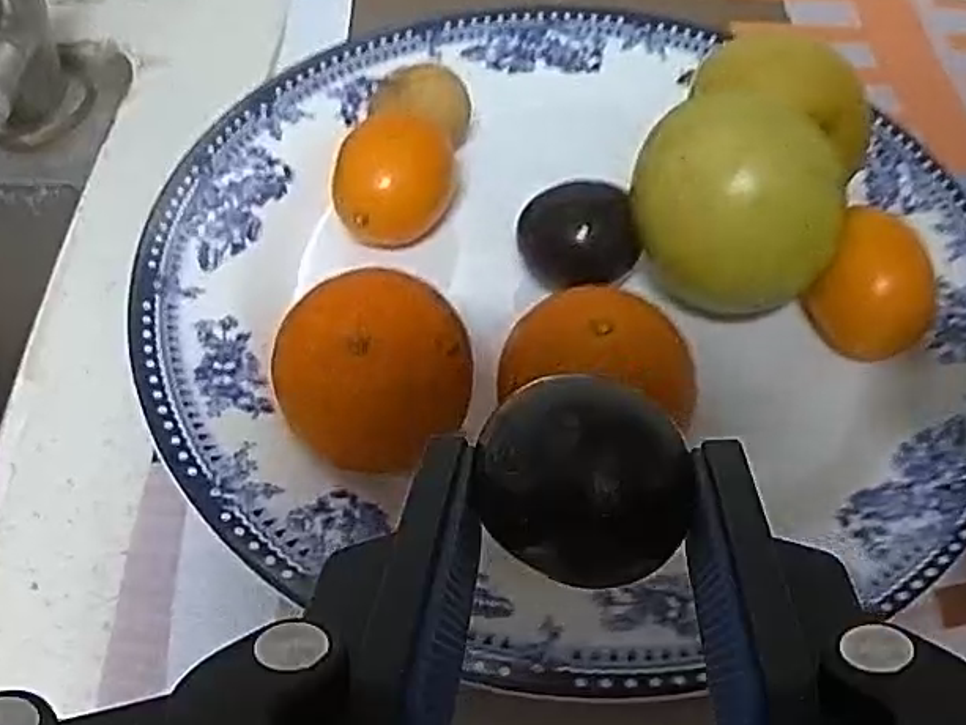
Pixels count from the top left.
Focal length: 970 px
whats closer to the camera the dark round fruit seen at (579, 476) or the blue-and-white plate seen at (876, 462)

dark round fruit

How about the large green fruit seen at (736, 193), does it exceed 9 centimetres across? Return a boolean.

False

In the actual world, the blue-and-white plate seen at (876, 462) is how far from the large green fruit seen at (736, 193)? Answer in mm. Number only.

67

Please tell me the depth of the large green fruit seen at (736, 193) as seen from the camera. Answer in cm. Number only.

20.1

